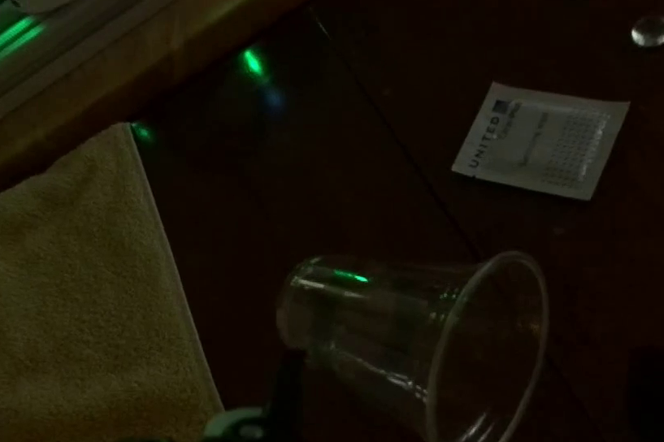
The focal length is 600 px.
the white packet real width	3.1 inches
